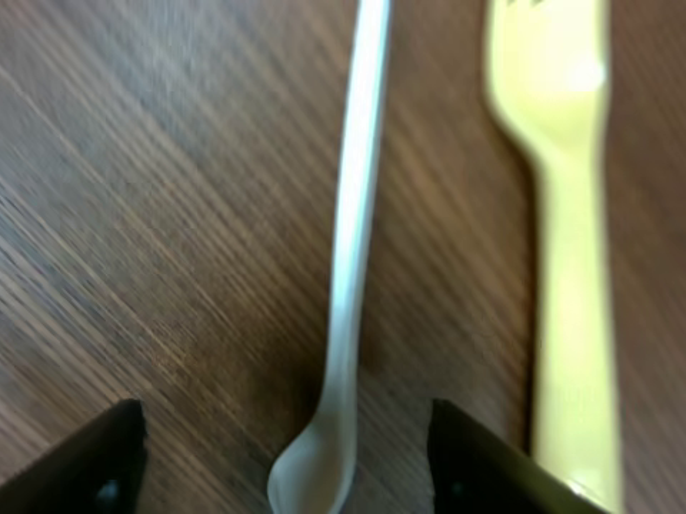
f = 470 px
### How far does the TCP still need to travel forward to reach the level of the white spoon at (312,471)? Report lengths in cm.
Roughly 0.8 cm ahead of the tips.

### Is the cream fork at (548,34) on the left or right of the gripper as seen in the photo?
Confirmed: right.

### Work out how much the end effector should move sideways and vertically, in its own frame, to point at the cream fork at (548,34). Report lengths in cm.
To center the cream fork at (548,34) on the tool axis, the gripper moves 5.8 cm right and 7.2 cm up.

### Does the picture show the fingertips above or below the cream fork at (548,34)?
The fingertips appear below the cream fork at (548,34) in the picture.

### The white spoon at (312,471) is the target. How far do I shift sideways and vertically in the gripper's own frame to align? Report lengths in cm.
The gripper should go 0.7 cm right and 2.5 cm down.

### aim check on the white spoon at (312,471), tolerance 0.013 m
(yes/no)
no

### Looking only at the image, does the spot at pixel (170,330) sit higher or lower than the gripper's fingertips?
The spot at pixel (170,330) is higher in the image.

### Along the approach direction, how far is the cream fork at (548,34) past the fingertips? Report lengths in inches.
1.6 in more.

